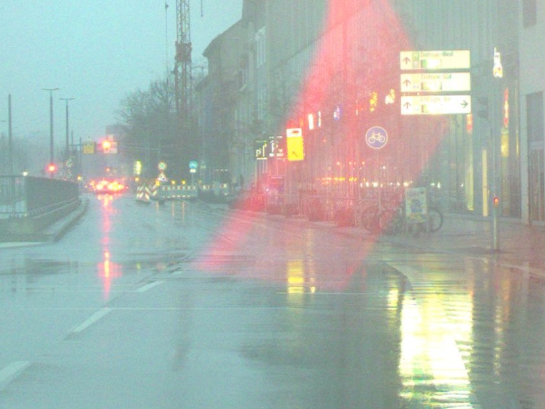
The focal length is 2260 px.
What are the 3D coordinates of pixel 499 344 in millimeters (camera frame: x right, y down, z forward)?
(5721, 3508, 56910)

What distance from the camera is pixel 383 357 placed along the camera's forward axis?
57.0 metres

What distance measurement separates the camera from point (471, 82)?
5676cm

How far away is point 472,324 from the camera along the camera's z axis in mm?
56960

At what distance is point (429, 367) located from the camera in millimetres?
57004

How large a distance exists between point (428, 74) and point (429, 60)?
35cm

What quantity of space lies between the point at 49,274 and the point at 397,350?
957 centimetres

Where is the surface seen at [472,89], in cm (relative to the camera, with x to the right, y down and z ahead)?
(502, -286, 5674)

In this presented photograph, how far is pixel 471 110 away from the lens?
5678cm

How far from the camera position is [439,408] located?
56900 mm

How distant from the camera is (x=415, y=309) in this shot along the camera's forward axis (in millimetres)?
56888

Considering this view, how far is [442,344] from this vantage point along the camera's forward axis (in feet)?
187

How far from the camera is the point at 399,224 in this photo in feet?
203

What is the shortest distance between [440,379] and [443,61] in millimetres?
7943

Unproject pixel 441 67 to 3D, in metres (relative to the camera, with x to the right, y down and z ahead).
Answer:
(4.24, -3.42, 56.81)
